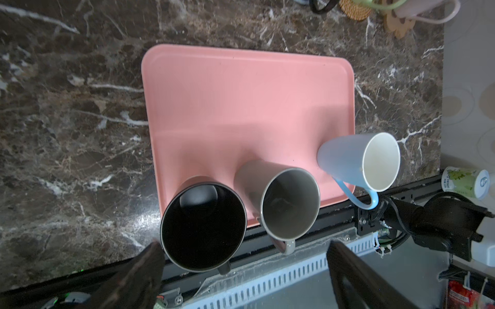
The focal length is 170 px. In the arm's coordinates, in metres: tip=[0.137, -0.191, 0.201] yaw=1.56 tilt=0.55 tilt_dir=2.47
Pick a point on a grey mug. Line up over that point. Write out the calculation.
Grey mug: pixel (290, 203)
Where the gripper would land: (203, 184)
Offset right in the picture ~ 0.117 m
Offset up in the picture ~ -0.024 m
Picture right, in the arm's axes = (cos(yaw), sin(yaw)) = (cos(1.56), sin(1.56)) = (0.011, 1.000)
Picture up, in the arm's axes = (-sin(yaw), cos(yaw)) = (-1.000, 0.011)
Move = offset right * picture right + offset up * picture up = 0.117 * (0.011, 1.000) + (-0.024) * (-1.000, 0.011) = (0.025, 0.117) m
Target = tip + move = (0.137, -0.191) + (0.025, 0.117) = (0.162, -0.074) m
Distance to move = sqrt(0.025**2 + 0.117**2) = 0.120 m
Lined up already (within 0.02 m)? 0.120 >= 0.02, so no
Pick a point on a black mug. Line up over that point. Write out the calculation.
Black mug: pixel (203, 227)
Where the gripper would land: (203, 184)
Offset right in the picture ~ -0.002 m
Offset up in the picture ~ -0.058 m
Picture right, in the arm's axes = (cos(yaw), sin(yaw)) = (cos(1.56), sin(1.56)) = (0.011, 1.000)
Picture up, in the arm's axes = (-sin(yaw), cos(yaw)) = (-1.000, 0.011)
Move = offset right * picture right + offset up * picture up = -0.002 * (0.011, 1.000) + (-0.058) * (-1.000, 0.011) = (0.058, -0.003) m
Target = tip + move = (0.137, -0.191) + (0.058, -0.003) = (0.195, -0.194) m
Distance to move = sqrt(0.058**2 + (-0.003)**2) = 0.058 m
Lined up already (within 0.02 m)? 0.058 >= 0.02, so no
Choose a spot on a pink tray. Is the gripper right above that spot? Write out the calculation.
Pink tray: pixel (240, 107)
Where the gripper would land: (203, 184)
Offset right in the picture ~ 0.064 m
Offset up in the picture ~ 0.116 m
Picture right, in the arm's axes = (cos(yaw), sin(yaw)) = (cos(1.56), sin(1.56)) = (0.011, 1.000)
Picture up, in the arm's axes = (-sin(yaw), cos(yaw)) = (-1.000, 0.011)
Move = offset right * picture right + offset up * picture up = 0.064 * (0.011, 1.000) + 0.116 * (-1.000, 0.011) = (-0.115, 0.065) m
Target = tip + move = (0.137, -0.191) + (-0.115, 0.065) = (0.022, -0.126) m
Distance to move = sqrt((-0.115)**2 + 0.065**2) = 0.132 m
Lined up (within 0.02 m)? 0.132 >= 0.02, so no
